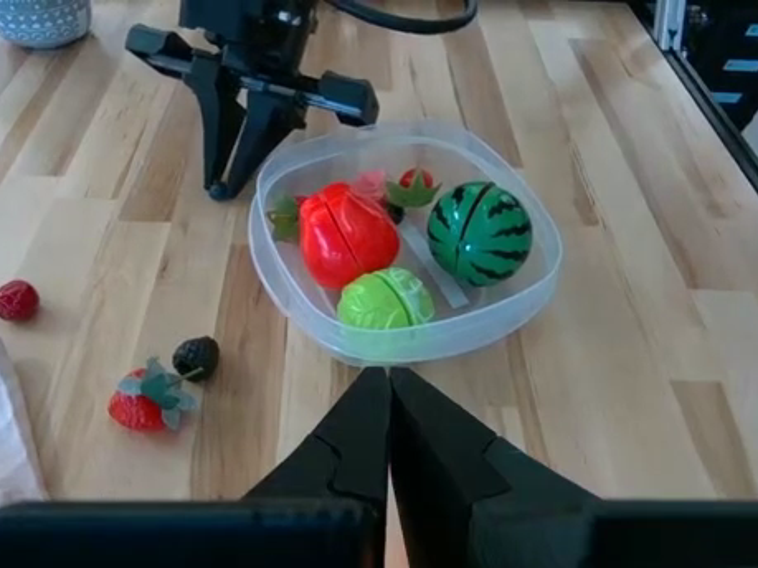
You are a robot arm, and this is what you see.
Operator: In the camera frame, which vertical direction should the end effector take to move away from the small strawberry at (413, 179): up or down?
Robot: Down.
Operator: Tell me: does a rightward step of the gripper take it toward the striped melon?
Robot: Yep.
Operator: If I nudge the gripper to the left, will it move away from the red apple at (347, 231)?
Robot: Nope.
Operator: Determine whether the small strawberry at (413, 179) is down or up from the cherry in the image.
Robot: Up.
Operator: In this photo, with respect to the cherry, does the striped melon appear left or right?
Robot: Right.
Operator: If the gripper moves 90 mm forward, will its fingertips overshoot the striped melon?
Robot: Nope.
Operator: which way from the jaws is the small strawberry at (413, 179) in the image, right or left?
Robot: Right.
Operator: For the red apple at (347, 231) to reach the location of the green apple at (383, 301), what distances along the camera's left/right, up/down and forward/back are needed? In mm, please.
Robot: Right: 19 mm, down: 40 mm and back: 23 mm.
